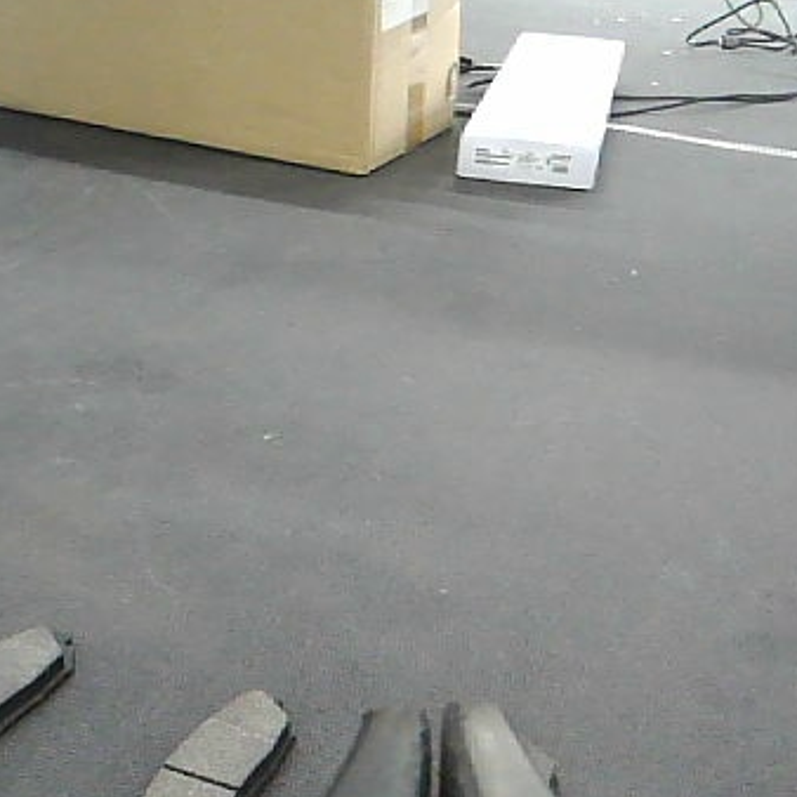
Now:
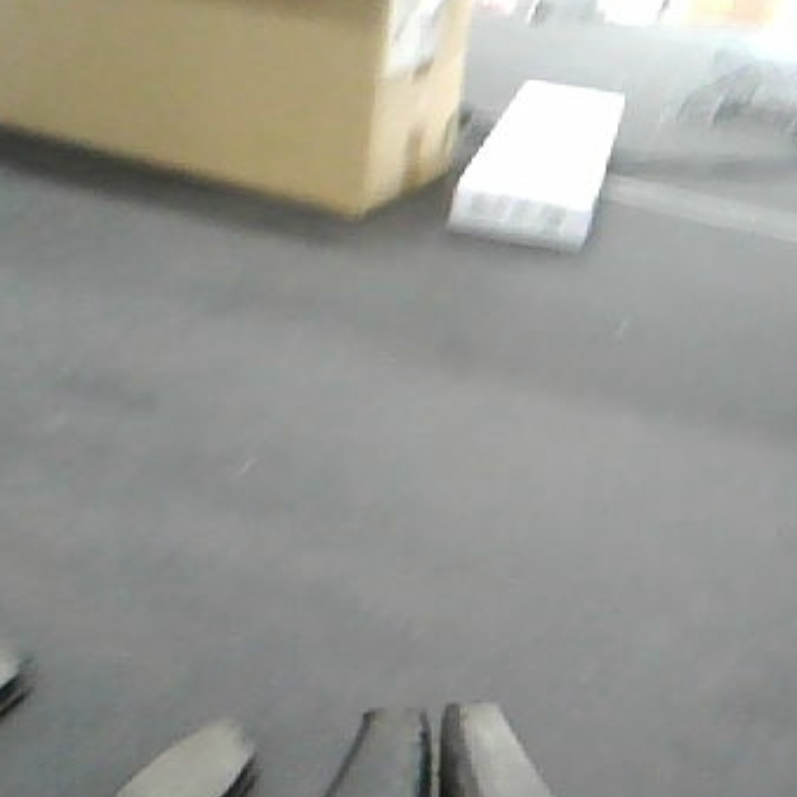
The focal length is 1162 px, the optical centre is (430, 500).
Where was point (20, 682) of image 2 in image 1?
[65, 660]
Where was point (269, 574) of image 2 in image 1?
[297, 541]
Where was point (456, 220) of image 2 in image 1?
[462, 173]
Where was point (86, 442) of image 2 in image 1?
[111, 422]
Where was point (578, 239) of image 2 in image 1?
[586, 184]
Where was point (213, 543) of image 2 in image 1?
[241, 514]
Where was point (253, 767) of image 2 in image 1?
[291, 730]
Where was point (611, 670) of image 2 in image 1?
[634, 616]
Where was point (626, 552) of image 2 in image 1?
[644, 499]
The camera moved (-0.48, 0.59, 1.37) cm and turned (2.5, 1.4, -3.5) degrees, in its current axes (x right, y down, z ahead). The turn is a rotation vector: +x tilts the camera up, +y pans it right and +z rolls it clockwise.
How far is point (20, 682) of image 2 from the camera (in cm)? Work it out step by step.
Match in image 1: (65, 660)
Lens distortion: small
Without the rotation = (65, 660) rotated by (-2.5, -1.4, 3.5) degrees = (20, 690)
Shift in y = 690 - 682 = 8 px, too small to triangulate
Estimated depth: about 48.7 cm
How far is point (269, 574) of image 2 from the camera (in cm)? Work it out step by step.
Match in image 1: (297, 541)
Lens distortion: small
Without the rotation = (297, 541) rotated by (-2.5, -1.4, 3.5) degrees = (264, 583)
Shift in y = 583 - 574 = 9 px, too small to triangulate
Estimated depth: about 59.0 cm
